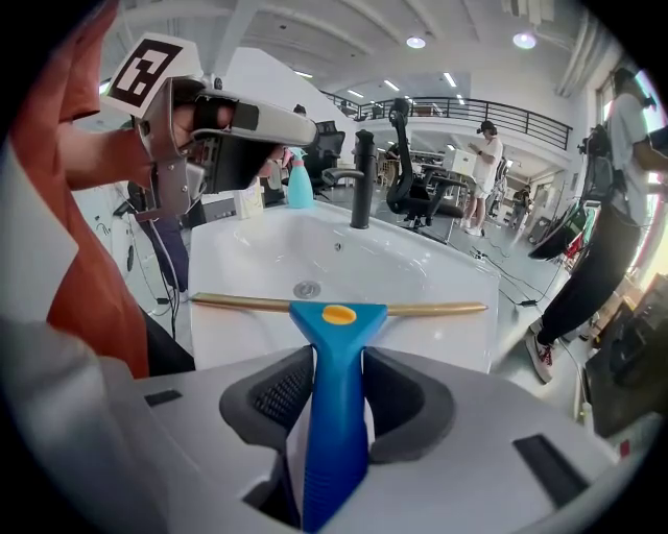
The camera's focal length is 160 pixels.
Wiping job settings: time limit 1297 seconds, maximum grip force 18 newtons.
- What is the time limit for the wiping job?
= The time limit is 1297 seconds.
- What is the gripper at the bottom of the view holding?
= A blue squeegee-like tool
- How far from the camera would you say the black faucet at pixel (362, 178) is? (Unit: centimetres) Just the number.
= 29.8
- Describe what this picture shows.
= A gripper holds a squeegee-like tool over a white sink in a large, bright workspace, with another gripper device at the left and people and office chairs in the background.
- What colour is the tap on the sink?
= The tap is black.
